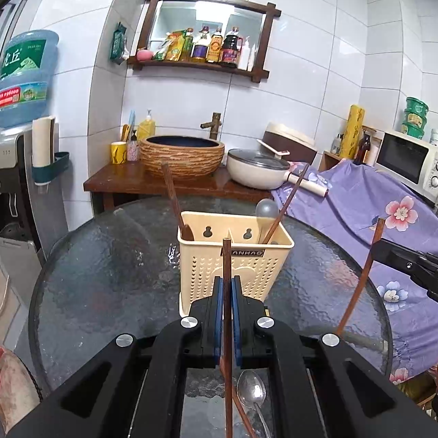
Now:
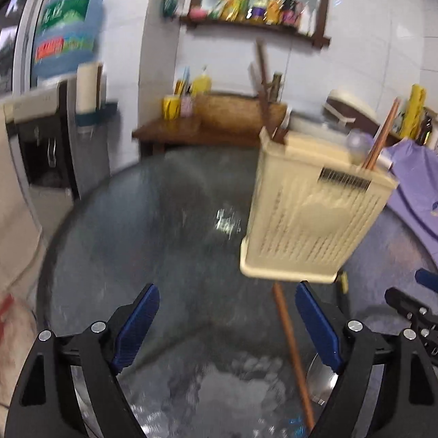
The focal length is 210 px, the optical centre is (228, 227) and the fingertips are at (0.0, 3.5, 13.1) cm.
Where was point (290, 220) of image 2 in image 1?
[207, 281]
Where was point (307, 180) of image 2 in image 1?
[213, 256]
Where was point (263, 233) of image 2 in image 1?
[189, 290]
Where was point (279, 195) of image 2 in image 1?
[194, 267]
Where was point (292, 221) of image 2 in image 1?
[209, 281]
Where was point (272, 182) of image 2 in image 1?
[187, 260]
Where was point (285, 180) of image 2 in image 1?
[196, 258]
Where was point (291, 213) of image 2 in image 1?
[206, 276]
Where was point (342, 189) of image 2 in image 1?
[241, 258]
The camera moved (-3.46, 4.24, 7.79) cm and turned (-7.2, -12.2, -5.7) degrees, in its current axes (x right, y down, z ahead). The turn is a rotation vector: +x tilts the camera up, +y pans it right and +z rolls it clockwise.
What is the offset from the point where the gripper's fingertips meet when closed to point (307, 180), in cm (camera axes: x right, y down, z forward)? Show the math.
Same point in image 1: (213, 256)
Lens distortion: too large to triangulate
Depth by eye ≈ 16.6 cm
Right of the camera ≈ 6.7 cm
Down from the camera ≈ -4.0 cm
Offset = (right, down, depth) - fingertips = (6.7, -4.0, 16.6) - (0.0, 3.5, 13.1) = (6.7, -7.5, 3.5) cm
Between the fingers? no
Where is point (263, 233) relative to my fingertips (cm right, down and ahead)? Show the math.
Same point in image 1: (189, 290)
Lens distortion: too large to triangulate
Depth by eye ≈ 21.1 cm
Right of the camera = (x - centre x) * depth / focal length = (263 - 228) * 21.1 / 210 = 3.5 cm
Down from the camera = (y - centre y) * depth / focal length = (233 - 227) * 21.1 / 210 = 0.6 cm
Offset = (right, down, depth) - fingertips = (3.5, 0.6, 21.1) - (0.0, 3.5, 13.1) = (3.5, -2.9, 8.0) cm
Between the fingers? no
